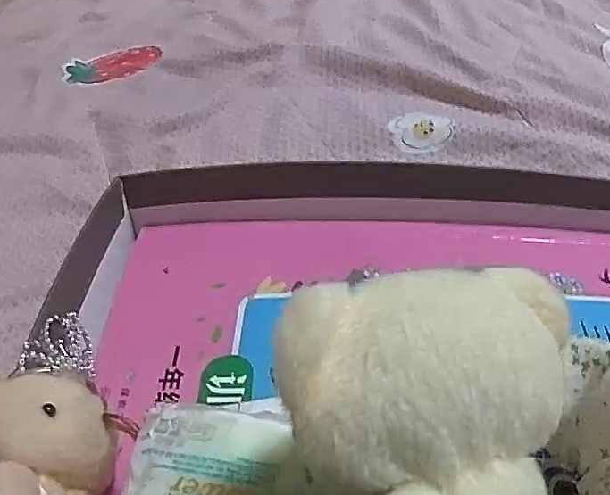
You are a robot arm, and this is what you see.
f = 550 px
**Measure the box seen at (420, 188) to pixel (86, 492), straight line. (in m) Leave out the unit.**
0.185

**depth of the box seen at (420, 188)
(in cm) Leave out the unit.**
24.8

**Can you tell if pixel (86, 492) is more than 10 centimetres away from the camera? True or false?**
True

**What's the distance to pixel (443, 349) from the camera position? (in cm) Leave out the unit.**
8.1

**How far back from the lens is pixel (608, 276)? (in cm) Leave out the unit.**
22.4

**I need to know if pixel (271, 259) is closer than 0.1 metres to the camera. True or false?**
False

